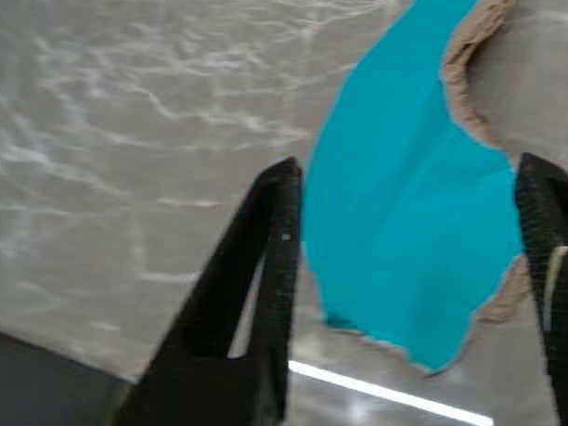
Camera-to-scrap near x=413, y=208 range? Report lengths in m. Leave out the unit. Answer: 0.188
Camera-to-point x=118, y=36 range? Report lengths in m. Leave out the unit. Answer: 0.339
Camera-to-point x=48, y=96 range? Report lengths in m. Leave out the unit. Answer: 0.350
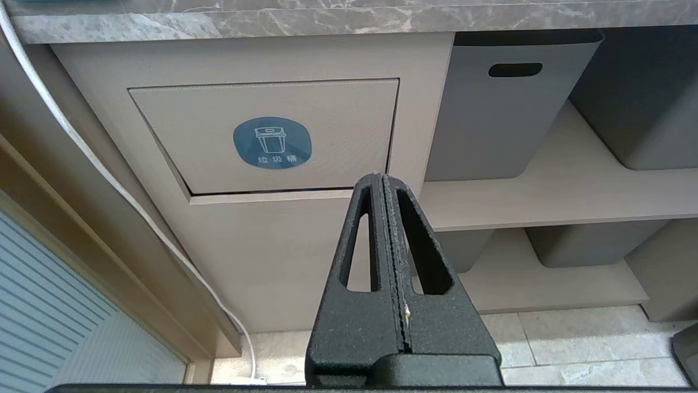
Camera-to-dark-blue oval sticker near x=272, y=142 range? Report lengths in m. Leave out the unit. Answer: 0.473
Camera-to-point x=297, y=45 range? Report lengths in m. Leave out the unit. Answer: 0.366
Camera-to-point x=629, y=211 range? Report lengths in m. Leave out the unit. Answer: 0.683
